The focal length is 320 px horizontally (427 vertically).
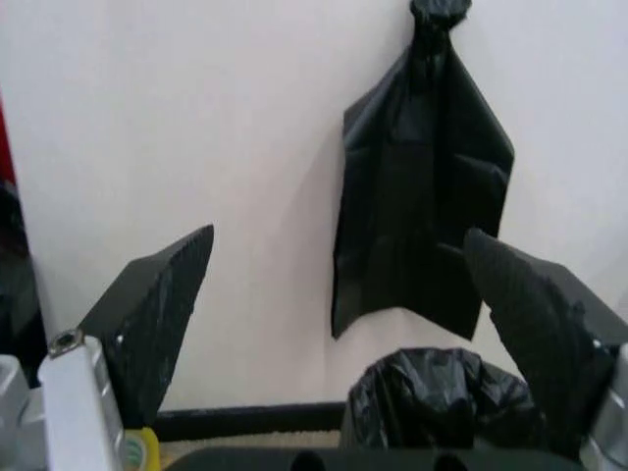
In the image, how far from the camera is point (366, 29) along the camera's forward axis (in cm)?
46.3

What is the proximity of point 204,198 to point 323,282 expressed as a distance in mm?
229

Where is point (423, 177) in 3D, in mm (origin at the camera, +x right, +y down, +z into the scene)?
(185, -76, 528)

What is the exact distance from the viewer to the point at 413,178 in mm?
524

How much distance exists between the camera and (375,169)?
1.590ft

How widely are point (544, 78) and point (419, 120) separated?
0.223m

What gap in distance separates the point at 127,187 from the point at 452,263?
0.533 meters

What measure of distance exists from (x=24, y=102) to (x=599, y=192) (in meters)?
0.951

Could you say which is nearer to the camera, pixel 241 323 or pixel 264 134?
pixel 264 134

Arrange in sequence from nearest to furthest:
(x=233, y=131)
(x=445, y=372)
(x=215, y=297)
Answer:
(x=445, y=372)
(x=233, y=131)
(x=215, y=297)

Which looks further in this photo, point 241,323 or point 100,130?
point 241,323

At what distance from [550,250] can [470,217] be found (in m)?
0.242

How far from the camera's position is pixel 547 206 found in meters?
0.587

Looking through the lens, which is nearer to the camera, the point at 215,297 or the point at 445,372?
the point at 445,372

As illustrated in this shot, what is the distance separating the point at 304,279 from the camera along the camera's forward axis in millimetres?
561

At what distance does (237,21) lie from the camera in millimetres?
438

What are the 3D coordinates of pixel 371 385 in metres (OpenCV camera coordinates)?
(0.073, 0.136, 0.391)

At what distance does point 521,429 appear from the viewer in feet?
1.242

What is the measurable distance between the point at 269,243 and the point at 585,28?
57.2cm

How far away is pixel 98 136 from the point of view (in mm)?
452

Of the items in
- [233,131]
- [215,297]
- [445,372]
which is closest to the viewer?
[445,372]

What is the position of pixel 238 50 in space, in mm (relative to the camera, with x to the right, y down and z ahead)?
(-104, -200, 448)

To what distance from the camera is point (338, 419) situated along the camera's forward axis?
25.78 inches
